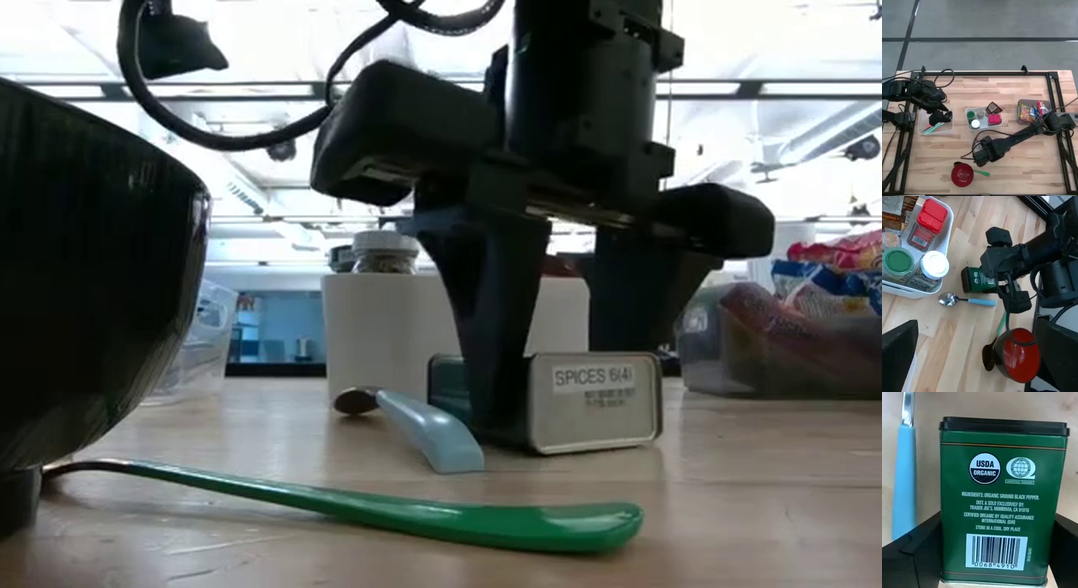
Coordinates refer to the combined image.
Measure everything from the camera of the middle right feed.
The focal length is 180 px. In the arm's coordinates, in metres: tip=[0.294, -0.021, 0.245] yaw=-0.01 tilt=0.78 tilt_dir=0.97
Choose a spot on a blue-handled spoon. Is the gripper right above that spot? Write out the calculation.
Blue-handled spoon: pixel (967, 300)
Where the gripper would land: (900, 338)
Offset right in the picture ≈ 0.144 m
Offset up in the picture ≈ 0.088 m
Picture right, in the arm's axes = (cos(yaw), sin(yaw)) = (cos(-0.01), sin(-0.01)) = (1.000, -0.010)
Picture up, in the arm's axes = (-sin(yaw), cos(yaw)) = (0.010, 1.000)
Move = offset right × picture right + offset up × picture up = 0.144 × (1.000, -0.010) + 0.088 × (0.010, 1.000) = (0.145, 0.087) m
Goal = tip + move = (0.294, -0.021) + (0.145, 0.087) = (0.439, 0.066) m
Length of the move = √(0.145² + 0.087²) = 0.169 m
Lined up (within 0.02 m)? 0.169 ≥ 0.02, so no
